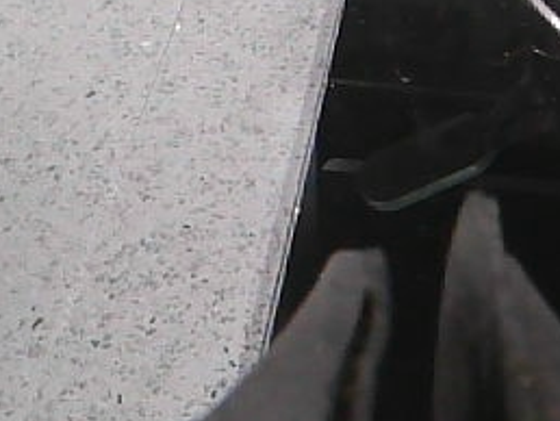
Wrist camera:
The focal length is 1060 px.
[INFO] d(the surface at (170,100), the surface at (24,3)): 3.0 in
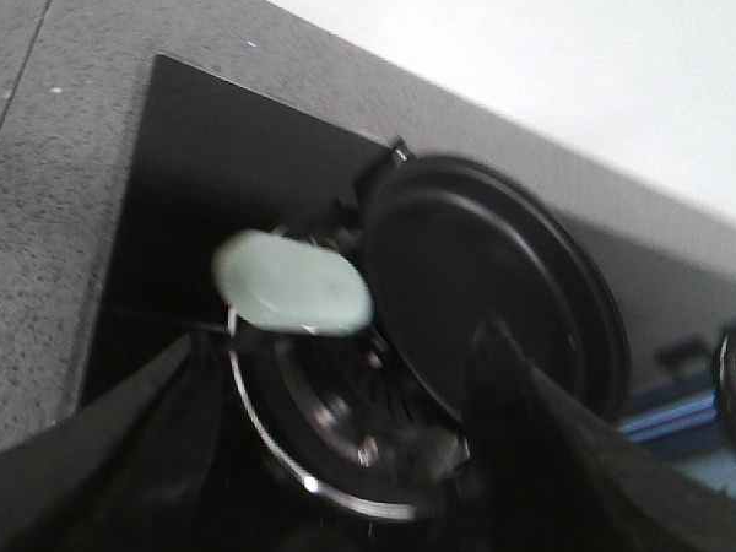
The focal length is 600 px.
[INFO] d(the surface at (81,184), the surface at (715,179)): 26.6 in
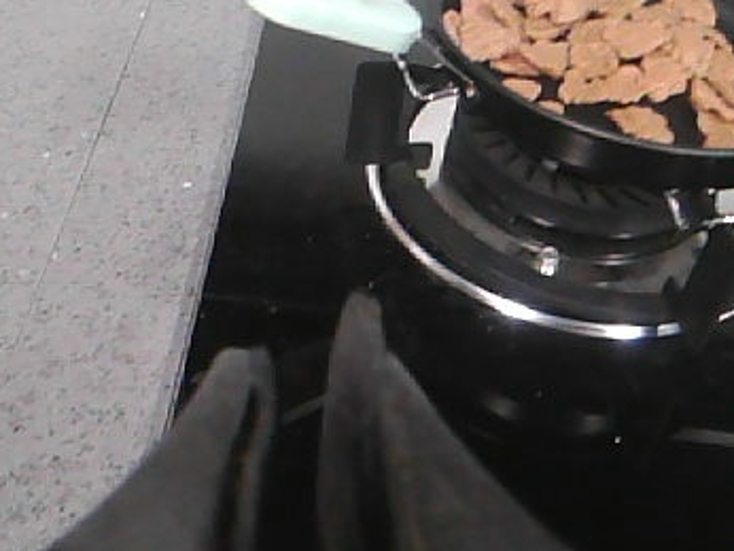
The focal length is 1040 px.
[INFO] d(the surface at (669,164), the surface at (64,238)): 9.0 in
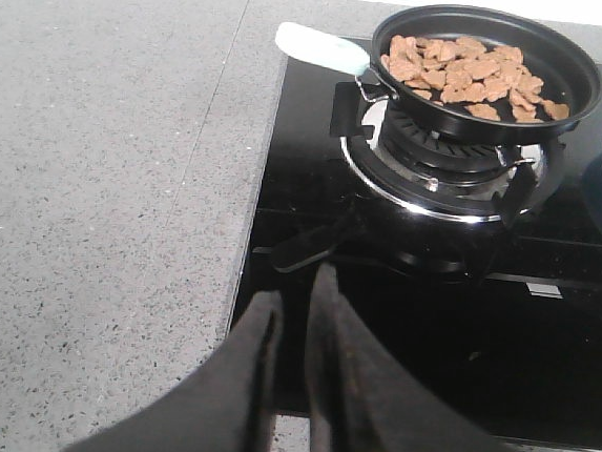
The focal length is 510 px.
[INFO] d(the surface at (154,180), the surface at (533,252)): 11.1 in
